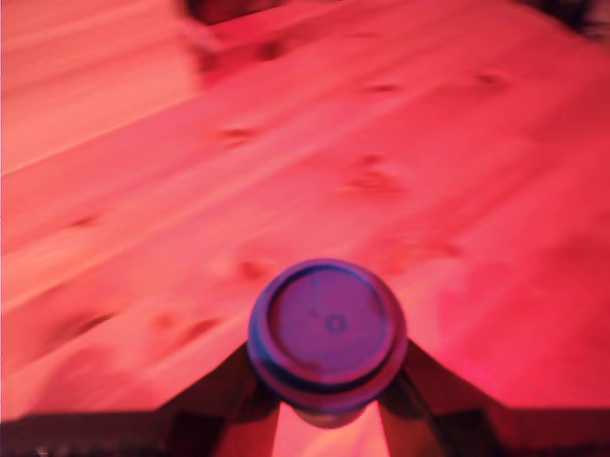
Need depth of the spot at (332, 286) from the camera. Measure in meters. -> 0.094 meters.
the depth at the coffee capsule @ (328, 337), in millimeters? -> 87 millimeters.
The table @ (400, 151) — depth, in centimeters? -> 38.6 centimeters.
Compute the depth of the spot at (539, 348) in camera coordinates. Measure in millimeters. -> 277 millimeters.
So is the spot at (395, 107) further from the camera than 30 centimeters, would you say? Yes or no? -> Yes.
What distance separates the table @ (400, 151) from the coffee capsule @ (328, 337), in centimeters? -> 32.4 centimeters.
